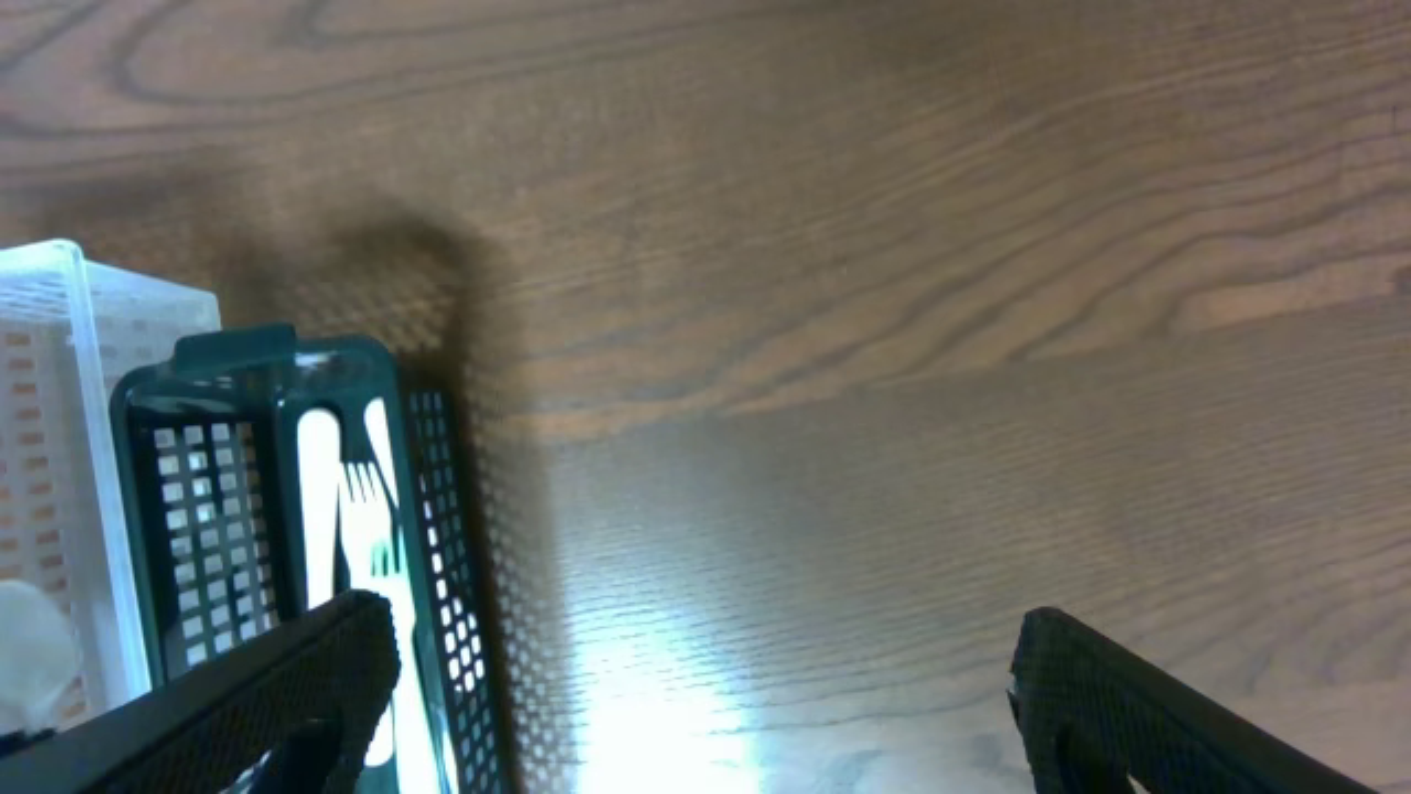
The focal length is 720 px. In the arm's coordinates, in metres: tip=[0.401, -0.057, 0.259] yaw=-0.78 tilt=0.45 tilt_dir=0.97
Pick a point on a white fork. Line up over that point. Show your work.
White fork: at (369, 514)
Spot straight below the gripper: (746, 469)
Offset right in the picture ≈ -0.196 m
Offset up in the picture ≈ -0.027 m
Picture right, in the arm's axes = (cos(yaw), sin(yaw)) = (cos(-0.78), sin(-0.78)) = (0.711, -0.703)
Picture up, in the arm's axes = (-sin(yaw), cos(yaw)) = (0.703, 0.711)
Move = offset right · picture right + offset up · picture up = -0.196 · (0.711, -0.703) + (-0.027) · (0.703, 0.711) = (-0.158, 0.119) m
Goal = tip + move = (0.401, -0.057) + (-0.158, 0.119) = (0.243, 0.062) m
Length of the move = √((-0.158)² + 0.119²) = 0.198 m
Already lined up (within 0.02 m)? 0.198 ≥ 0.02, so no
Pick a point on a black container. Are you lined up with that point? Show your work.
Black container: at (208, 409)
Spot straight below the gripper: (746, 469)
Offset right in the picture ≈ -0.257 m
Offset up in the picture ≈ 0.029 m
Picture right, in the arm's axes = (cos(yaw), sin(yaw)) = (cos(-0.78), sin(-0.78)) = (0.711, -0.703)
Picture up, in the arm's axes = (-sin(yaw), cos(yaw)) = (0.703, 0.711)
Move = offset right · picture right + offset up · picture up = -0.257 · (0.711, -0.703) + 0.029 · (0.703, 0.711) = (-0.162, 0.201) m
Goal = tip + move = (0.401, -0.057) + (-0.162, 0.201) = (0.239, 0.144) m
Length of the move = √((-0.162)² + 0.201²) = 0.258 m
Lined up (within 0.02 m)? 0.258 ≥ 0.02, so no
